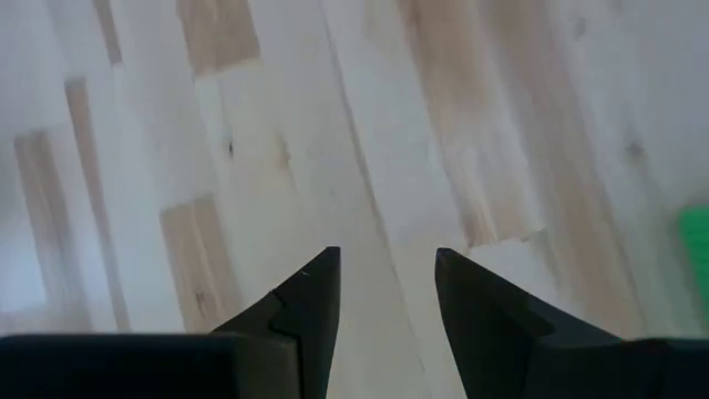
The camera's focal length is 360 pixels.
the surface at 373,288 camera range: 208 millimeters
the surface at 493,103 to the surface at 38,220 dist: 295 millimeters
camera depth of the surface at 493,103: 206 millimeters
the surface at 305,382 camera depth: 65 millimeters
